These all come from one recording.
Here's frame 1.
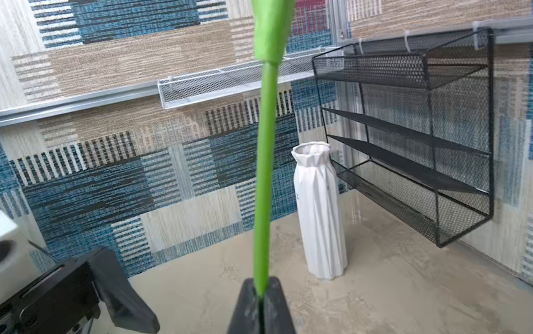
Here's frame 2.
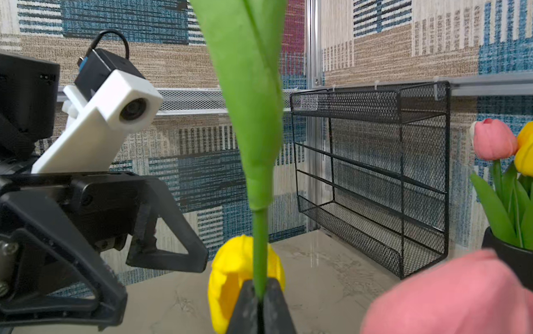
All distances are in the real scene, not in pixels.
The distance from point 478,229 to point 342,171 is 32.2 cm.
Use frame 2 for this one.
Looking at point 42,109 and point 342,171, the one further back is point 342,171.
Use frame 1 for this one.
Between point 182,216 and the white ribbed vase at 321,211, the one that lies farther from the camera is point 182,216.
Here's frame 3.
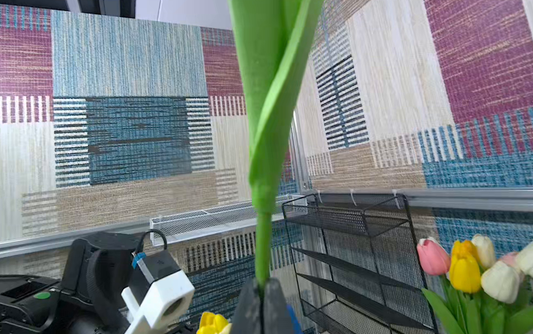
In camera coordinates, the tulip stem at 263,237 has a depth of 9.0 cm.
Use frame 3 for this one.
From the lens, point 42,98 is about 65.4 cm away.
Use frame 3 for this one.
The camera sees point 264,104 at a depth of 7.7 cm.
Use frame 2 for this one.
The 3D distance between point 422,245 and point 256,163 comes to 61.4 cm.
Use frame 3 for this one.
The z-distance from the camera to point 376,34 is 62.0 cm.
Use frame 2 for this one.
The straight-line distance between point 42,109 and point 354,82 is 65.5 cm.
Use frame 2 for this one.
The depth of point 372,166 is 64.5 cm.
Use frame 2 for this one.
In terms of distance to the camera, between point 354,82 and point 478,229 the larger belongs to point 354,82.
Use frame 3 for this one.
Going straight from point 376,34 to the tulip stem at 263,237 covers 66.4 cm.
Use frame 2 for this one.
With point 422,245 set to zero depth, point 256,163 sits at -50.5 cm.
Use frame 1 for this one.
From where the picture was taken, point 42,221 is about 64.3 cm away.
